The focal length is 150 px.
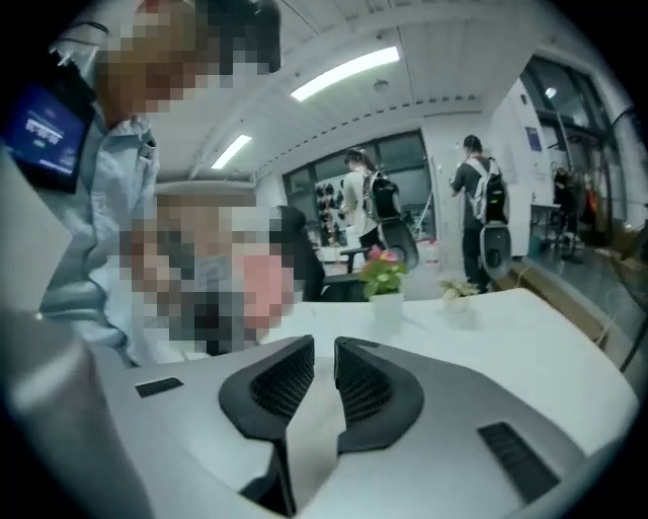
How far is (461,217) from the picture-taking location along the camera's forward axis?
1.71 meters

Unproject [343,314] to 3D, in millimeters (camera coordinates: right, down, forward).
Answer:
(47, 132, 374)

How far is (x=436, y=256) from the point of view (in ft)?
6.73

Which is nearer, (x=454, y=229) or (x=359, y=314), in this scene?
(x=359, y=314)

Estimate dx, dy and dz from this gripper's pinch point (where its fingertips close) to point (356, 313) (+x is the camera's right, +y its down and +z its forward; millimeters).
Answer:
(87, 75, 262)

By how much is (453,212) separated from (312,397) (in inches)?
102.90

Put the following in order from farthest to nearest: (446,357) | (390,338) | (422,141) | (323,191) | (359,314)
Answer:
1. (323,191)
2. (422,141)
3. (359,314)
4. (390,338)
5. (446,357)

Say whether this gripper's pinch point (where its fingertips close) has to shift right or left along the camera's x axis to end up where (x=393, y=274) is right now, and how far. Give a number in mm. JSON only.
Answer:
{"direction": "right", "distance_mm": 143}

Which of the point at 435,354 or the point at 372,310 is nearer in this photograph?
the point at 435,354

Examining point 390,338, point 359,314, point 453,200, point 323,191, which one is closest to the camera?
point 390,338

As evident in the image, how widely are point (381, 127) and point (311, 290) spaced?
10.510ft

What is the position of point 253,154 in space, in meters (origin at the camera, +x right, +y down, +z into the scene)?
(-1.591, -2.409, 2.803)

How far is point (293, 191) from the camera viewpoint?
396.1cm

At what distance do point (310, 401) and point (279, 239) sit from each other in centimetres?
78.4

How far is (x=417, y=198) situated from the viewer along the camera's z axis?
8.317 feet

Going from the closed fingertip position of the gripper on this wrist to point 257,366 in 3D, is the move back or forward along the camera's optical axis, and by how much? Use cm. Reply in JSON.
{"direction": "back", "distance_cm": 4.2}

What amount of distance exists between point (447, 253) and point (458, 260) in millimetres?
195

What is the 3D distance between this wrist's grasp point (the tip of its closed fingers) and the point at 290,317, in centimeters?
31.4

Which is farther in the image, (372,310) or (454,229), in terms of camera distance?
(454,229)

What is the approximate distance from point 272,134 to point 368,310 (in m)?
3.35

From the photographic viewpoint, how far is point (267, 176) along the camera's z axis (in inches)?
147.80

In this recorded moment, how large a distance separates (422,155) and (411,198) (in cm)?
87.6

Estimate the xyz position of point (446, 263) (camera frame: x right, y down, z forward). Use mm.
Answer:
(1859, 4, 1993)

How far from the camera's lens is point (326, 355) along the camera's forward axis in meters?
0.26

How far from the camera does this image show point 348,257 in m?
1.24

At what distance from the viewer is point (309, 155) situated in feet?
10.20

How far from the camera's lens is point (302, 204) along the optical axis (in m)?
3.90
